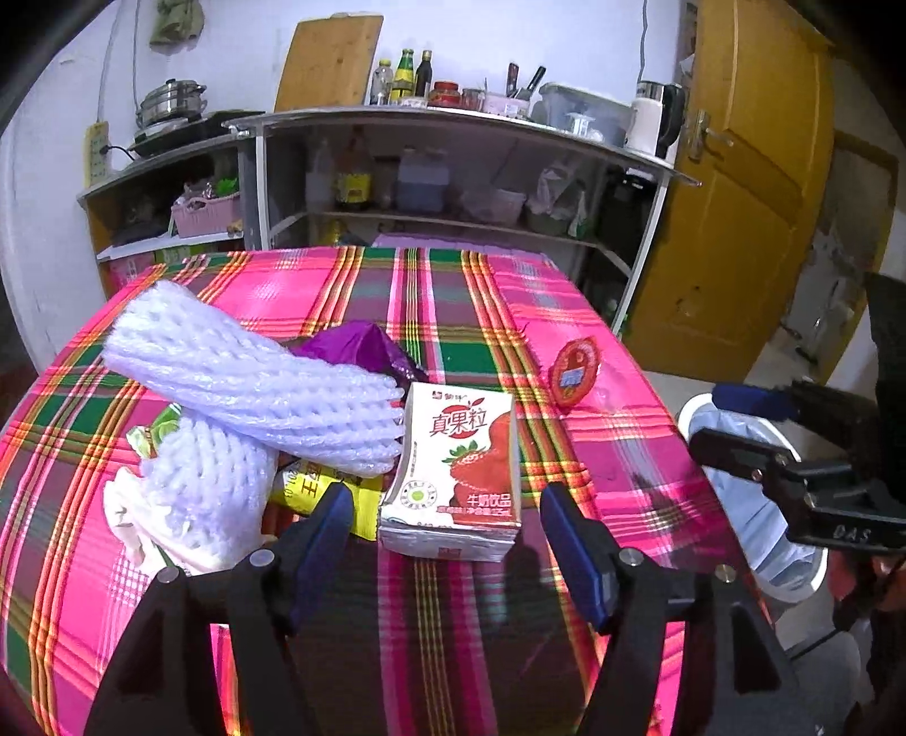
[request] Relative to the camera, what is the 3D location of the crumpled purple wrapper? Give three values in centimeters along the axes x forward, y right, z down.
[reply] [17.0, -4.3, -2.5]
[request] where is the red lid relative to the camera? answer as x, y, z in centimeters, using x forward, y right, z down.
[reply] [20.0, 7.5, -1.5]
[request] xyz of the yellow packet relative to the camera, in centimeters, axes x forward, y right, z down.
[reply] [14.3, -3.6, 4.9]
